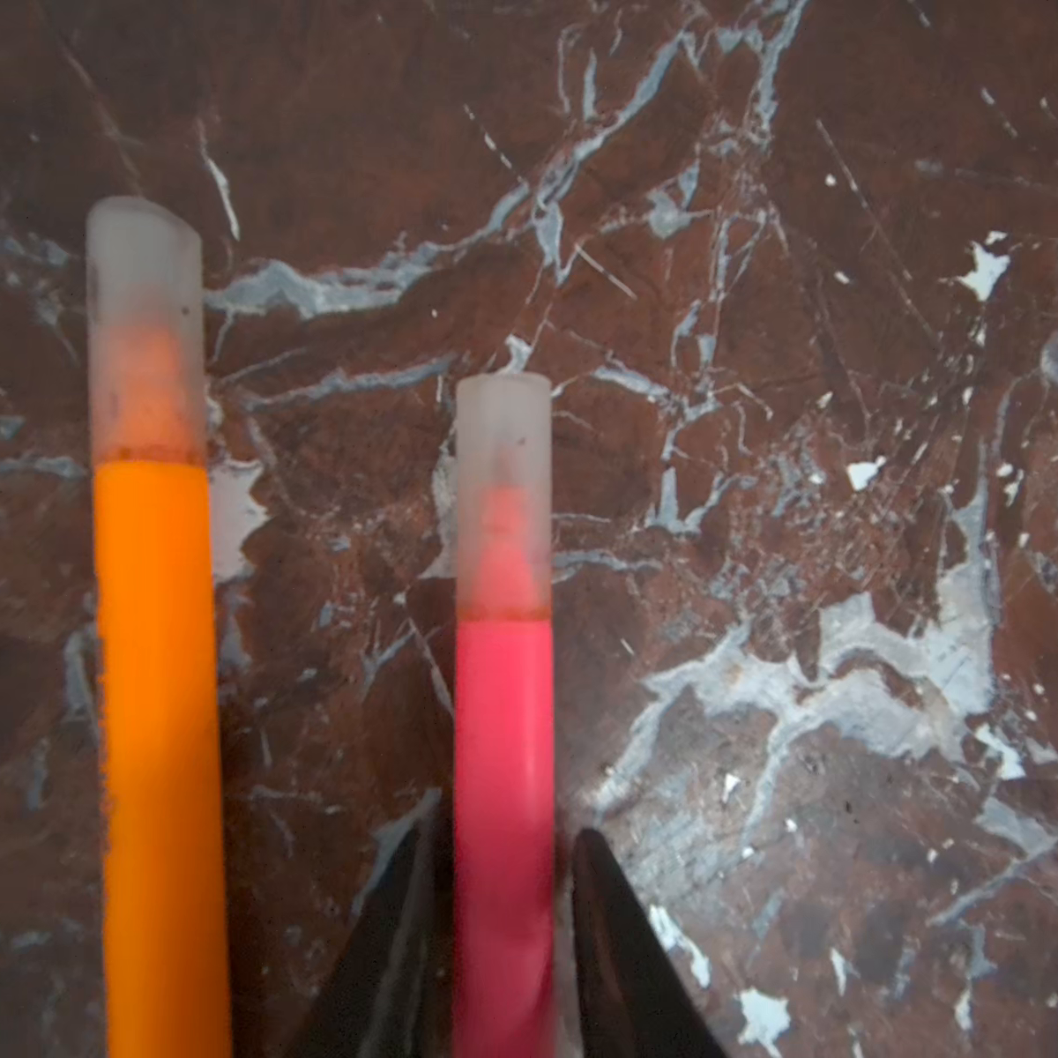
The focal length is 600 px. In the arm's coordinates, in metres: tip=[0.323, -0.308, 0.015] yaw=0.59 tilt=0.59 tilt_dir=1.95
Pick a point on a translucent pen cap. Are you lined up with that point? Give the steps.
Translucent pen cap: pixel (145, 248)
Going straight down, the gripper lands at: (499, 869)
Gap right in the picture ~ -0.053 m
Gap up in the picture ~ 0.087 m
Picture right, in the arm's axes = (cos(yaw), sin(yaw)) = (cos(0.59), sin(0.59)) = (0.831, 0.556)
Picture up, in the arm's axes = (-sin(yaw), cos(yaw)) = (-0.556, 0.831)
Move = gap right * picture right + gap up * picture up = -0.053 * (0.831, 0.556) + 0.087 * (-0.556, 0.831) = (-0.092, 0.043) m
Target = tip + move = (0.323, -0.308) + (-0.092, 0.043) = (0.231, -0.265) m
Length of the move = sqrt((-0.092)**2 + 0.043**2) = 0.102 m
Lined up (within 0.02 m)? 0.102 >= 0.02, so no
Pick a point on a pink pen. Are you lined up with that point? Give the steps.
Pink pen: pixel (503, 663)
Going straight down, the gripper lands at: (499, 869)
Gap right in the picture ~ 0.000 m
Gap up in the picture ~ 0.031 m
Picture right, in the arm's axes = (cos(yaw), sin(yaw)) = (cos(0.59), sin(0.59)) = (0.831, 0.556)
Picture up, in the arm's axes = (-sin(yaw), cos(yaw)) = (-0.556, 0.831)
Move = gap right * picture right + gap up * picture up = 0.000 * (0.831, 0.556) + 0.031 * (-0.556, 0.831) = (-0.017, 0.026) m
Target = tip + move = (0.323, -0.308) + (-0.017, 0.026) = (0.306, -0.282) m
Length of the move = sqrt((-0.017)**2 + 0.026**2) = 0.031 m
Lined up (within 0.02 m)? 0.031 >= 0.02, so no
